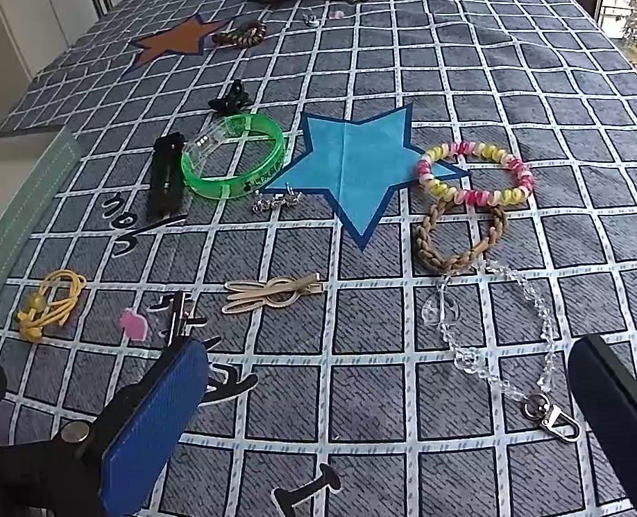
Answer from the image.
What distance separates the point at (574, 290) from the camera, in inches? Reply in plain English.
The point at (574, 290) sits 7.7 in from the camera.
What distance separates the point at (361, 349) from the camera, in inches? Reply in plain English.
The point at (361, 349) sits 7.9 in from the camera.
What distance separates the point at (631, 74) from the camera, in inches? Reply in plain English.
The point at (631, 74) sits 11.4 in from the camera.
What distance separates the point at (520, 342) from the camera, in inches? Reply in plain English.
The point at (520, 342) sits 7.3 in from the camera.
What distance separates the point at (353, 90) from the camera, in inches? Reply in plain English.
The point at (353, 90) sits 12.9 in from the camera.
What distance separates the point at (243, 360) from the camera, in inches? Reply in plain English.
The point at (243, 360) sits 8.2 in from the camera.
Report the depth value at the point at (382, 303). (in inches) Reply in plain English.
From where the picture was taken, the point at (382, 303) is about 8.4 in away.
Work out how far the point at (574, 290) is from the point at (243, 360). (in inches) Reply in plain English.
The distance of the point at (574, 290) from the point at (243, 360) is about 6.9 in.
